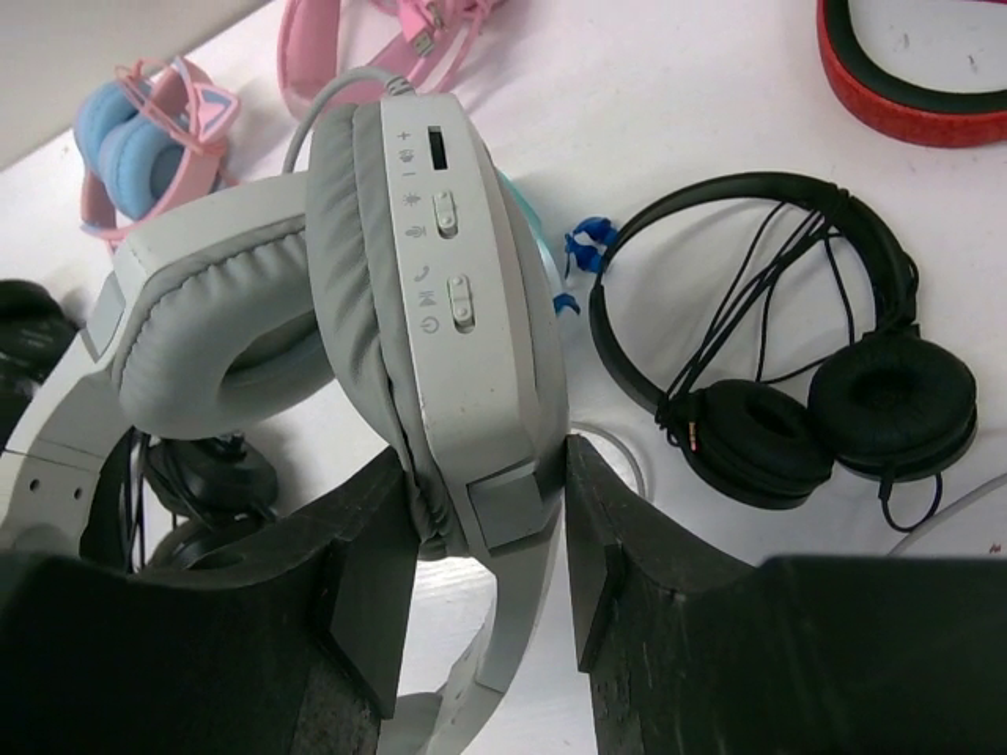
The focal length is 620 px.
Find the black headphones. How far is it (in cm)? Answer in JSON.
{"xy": [889, 412], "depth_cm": 27.2}
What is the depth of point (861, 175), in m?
0.34
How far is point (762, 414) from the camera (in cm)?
29.8
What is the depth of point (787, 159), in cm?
36.0
